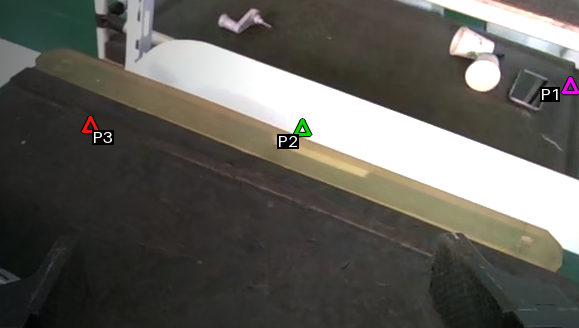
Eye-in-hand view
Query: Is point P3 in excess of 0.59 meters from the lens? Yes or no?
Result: no
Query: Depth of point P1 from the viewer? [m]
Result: 1.517 meters
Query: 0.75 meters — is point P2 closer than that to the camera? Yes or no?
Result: yes
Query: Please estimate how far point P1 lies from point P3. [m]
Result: 1.414 meters
